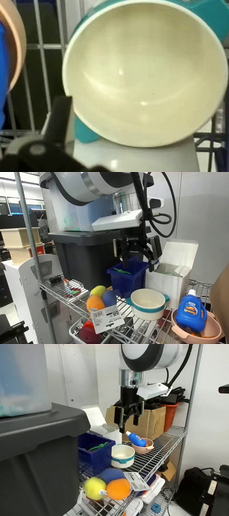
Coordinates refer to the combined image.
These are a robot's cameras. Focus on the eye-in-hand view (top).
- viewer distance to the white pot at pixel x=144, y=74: 0.333 meters
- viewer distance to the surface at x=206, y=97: 0.318 meters
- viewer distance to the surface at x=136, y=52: 0.320 meters
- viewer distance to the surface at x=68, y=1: 0.734 meters
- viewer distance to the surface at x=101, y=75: 0.332 meters
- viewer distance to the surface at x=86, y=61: 0.324 meters
